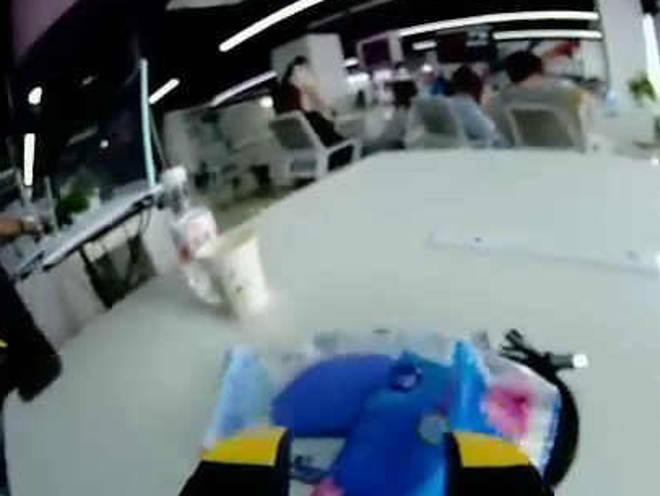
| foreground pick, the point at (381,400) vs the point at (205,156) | point at (381,400) |
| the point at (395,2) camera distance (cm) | 439 |
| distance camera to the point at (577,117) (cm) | 129 |
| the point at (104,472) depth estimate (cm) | 20 |
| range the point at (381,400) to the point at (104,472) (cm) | 25 |
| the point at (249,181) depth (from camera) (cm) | 479 |
